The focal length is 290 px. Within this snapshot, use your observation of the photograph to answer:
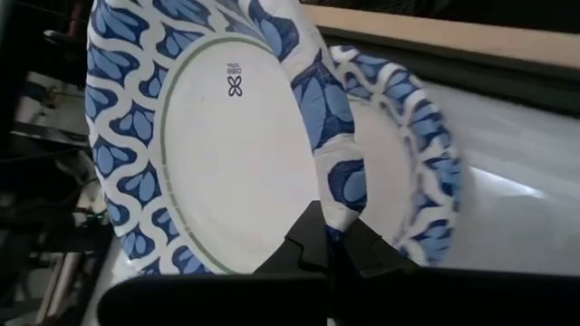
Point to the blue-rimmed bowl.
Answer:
(412,181)

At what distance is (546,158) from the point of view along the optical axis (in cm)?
16.9

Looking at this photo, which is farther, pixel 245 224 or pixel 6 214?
pixel 6 214

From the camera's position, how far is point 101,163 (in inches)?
7.08

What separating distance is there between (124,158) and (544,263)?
260 mm

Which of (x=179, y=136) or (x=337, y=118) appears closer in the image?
(x=337, y=118)

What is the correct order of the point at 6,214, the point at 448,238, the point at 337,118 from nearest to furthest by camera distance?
1. the point at 337,118
2. the point at 448,238
3. the point at 6,214

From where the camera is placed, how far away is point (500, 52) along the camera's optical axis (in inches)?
7.19

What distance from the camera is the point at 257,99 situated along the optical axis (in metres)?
0.161

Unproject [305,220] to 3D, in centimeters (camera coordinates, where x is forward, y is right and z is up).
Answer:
(8.7, 0.4, -1.6)

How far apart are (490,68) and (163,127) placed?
214 millimetres

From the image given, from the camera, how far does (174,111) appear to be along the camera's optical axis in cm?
19.4

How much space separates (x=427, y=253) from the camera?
15.5cm

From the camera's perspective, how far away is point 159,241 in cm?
18.3

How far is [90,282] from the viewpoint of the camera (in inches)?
18.67

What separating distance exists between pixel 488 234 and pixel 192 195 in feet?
0.627

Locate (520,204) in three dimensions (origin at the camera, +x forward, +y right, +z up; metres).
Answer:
(0.174, 0.136, -0.023)

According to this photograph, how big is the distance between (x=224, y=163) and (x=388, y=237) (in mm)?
125
